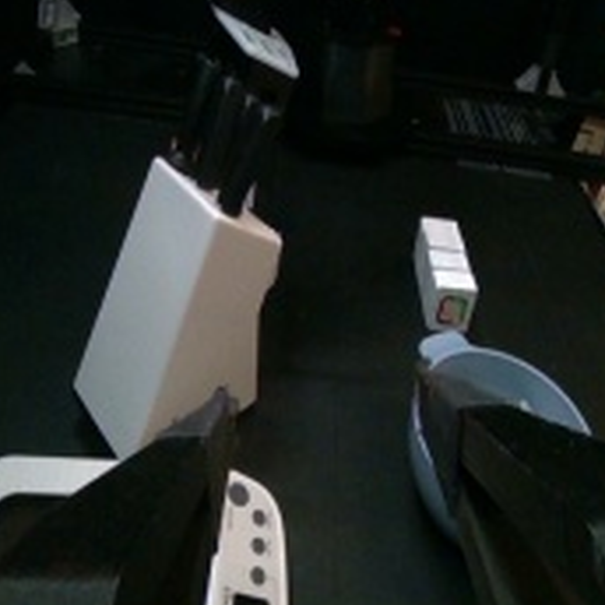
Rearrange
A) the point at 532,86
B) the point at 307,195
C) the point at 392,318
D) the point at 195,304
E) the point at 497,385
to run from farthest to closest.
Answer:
the point at 532,86, the point at 307,195, the point at 392,318, the point at 497,385, the point at 195,304

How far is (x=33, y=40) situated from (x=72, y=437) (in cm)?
56.9

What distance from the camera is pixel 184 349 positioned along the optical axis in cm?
33.2

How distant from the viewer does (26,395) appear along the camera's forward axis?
15.58 inches

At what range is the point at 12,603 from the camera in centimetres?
7.1

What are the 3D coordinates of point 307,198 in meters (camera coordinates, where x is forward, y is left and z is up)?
(0.605, -0.006, 0.085)

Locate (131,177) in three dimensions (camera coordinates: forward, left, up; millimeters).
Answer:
(597, 182, 100)

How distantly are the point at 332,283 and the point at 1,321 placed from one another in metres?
0.28

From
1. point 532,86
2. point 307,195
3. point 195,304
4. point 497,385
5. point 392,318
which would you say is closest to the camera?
point 195,304

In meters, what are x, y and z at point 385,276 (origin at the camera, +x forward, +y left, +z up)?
(0.531, -0.080, 0.019)

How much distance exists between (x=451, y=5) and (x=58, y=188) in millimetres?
599

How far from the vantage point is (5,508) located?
1.033 feet

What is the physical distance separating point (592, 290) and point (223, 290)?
0.41 m

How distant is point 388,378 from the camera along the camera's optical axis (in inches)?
17.52

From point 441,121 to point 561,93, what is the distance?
25.6 cm

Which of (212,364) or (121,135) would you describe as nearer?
(212,364)

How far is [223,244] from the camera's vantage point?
1.065 feet

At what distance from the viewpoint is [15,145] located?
61.5cm

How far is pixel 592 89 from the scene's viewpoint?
854 mm

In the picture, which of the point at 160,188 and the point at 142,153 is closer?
the point at 160,188

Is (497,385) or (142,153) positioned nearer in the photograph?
(497,385)

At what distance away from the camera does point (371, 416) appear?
1.369ft

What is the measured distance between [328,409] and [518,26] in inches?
25.89
